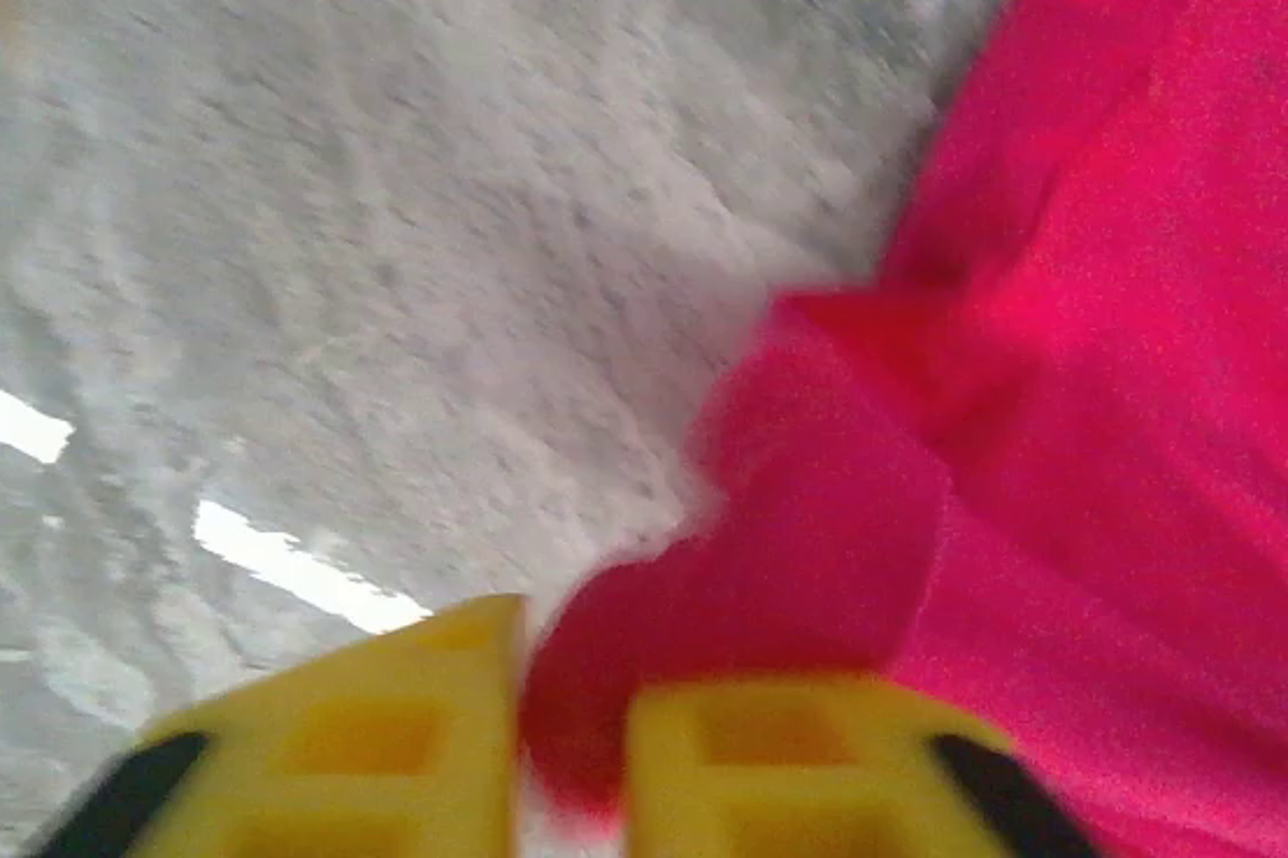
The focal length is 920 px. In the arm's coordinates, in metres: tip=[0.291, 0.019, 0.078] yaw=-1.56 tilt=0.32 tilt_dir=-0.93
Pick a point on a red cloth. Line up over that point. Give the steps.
Red cloth: at (996, 463)
Going straight down, the gripper lands at: (467, 414)
Error right in the image ≈ 0.099 m
Error up in the image ≈ -0.017 m
Image right, in the arm's axes = (cos(yaw), sin(yaw)) = (cos(-1.56), sin(-1.56)) = (0.011, -1.000)
Image up, in the arm's axes = (-sin(yaw), cos(yaw)) = (1.000, 0.011)
Move = error right · image right + error up · image up = 0.099 · (0.011, -1.000) + (-0.017) · (1.000, 0.011) = (-0.016, -0.099) m
Goal = tip + move = (0.291, 0.019) + (-0.016, -0.099) = (0.275, -0.080) m
Length of the move = √((-0.016)² + (-0.099)²) = 0.100 m
Lined up before moving (within 0.02 m)? 0.100 ≥ 0.02, so no
